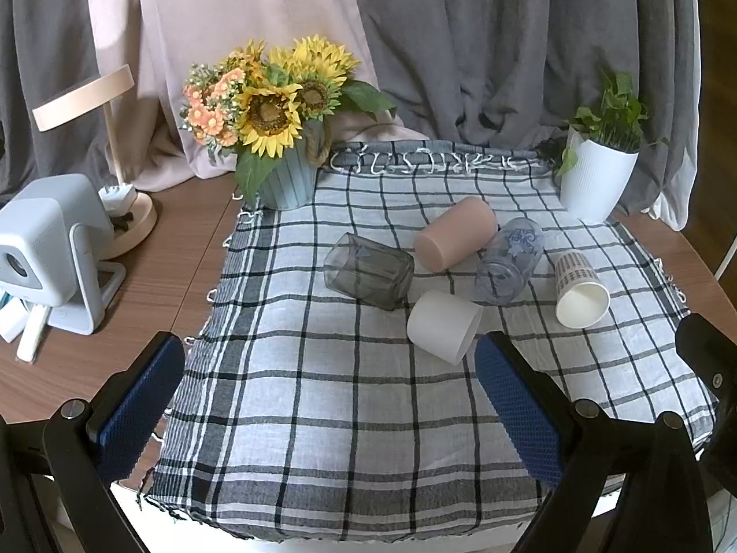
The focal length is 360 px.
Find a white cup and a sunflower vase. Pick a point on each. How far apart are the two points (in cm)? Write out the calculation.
White cup: at (444, 325), depth ≈ 32.3 cm
Sunflower vase: at (284, 181), depth ≈ 55.0 cm
Offset in the image plane ≈ 24.8 cm
Depth offset = 55.0 - 32.3 = 22.7 cm
Distance = sqrt(offset in the image plane^2 + depth offset^2) = sqrt(24.8^2 + 22.7^2) = 33.6 cm
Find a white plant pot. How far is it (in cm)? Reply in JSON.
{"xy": [595, 179], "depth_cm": 46.0}
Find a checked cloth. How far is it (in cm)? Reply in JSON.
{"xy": [334, 406], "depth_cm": 31.8}
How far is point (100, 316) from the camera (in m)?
0.397
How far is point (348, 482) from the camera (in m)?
0.256
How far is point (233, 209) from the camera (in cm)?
61.4
